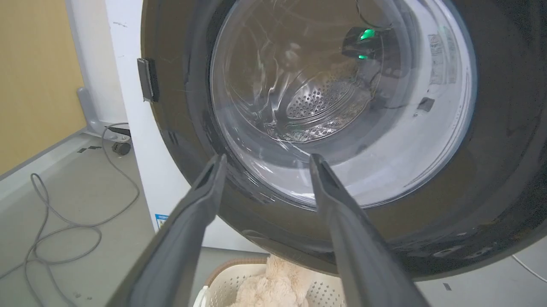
Query: Does the point at (238, 21) sit beyond the 200 mm mark from the camera? (Y/N)
Result: Y
Query: What margin of depth does the point at (104, 274) have over the point at (131, 99)?
Result: 151 mm
Query: How far does the camera sit from the point at (72, 150)?
Result: 866 mm
Query: Is the point at (92, 217) more remote from the camera than the point at (69, 160)? (Y/N)
Result: N
Query: distance camera the point at (69, 81)
Result: 766 mm
Query: distance the point at (69, 81) and the point at (72, 150)
Result: 297 mm
